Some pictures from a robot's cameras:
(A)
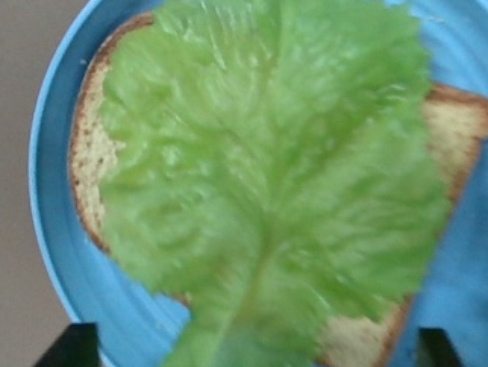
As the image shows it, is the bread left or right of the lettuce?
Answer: right
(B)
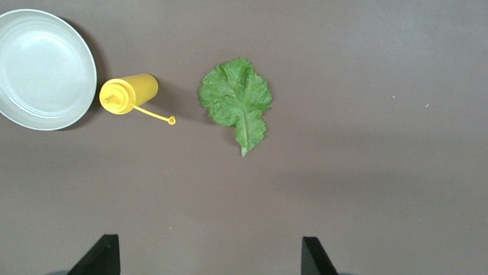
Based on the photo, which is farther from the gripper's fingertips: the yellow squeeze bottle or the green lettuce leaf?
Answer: the green lettuce leaf
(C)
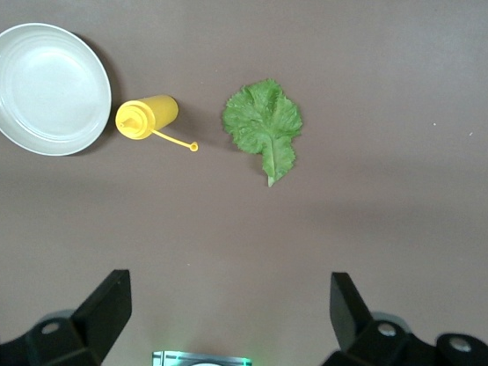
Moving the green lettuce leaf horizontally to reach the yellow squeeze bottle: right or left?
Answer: left
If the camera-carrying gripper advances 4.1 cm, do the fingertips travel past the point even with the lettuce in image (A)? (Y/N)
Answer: Y
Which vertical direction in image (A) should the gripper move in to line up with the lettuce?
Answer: up
